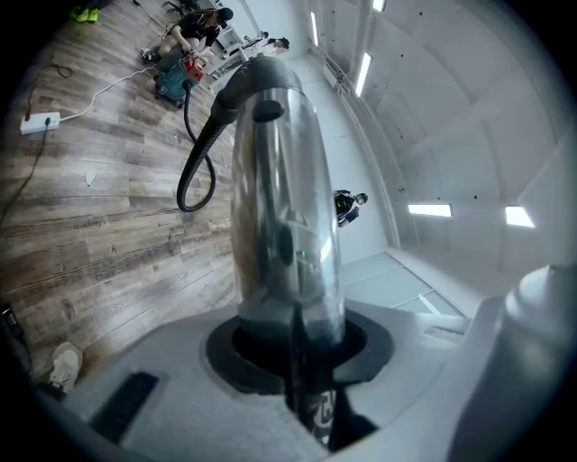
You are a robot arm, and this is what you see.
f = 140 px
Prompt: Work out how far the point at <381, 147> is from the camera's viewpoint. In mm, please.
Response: 3129 millimetres

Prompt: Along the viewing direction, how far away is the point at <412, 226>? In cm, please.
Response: 324 centimetres

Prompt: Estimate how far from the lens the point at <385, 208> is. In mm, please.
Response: 3489 millimetres

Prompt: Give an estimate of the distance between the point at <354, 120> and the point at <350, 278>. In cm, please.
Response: 426 centimetres

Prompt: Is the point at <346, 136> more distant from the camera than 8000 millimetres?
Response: no

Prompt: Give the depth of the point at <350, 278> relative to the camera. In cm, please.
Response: 314 centimetres

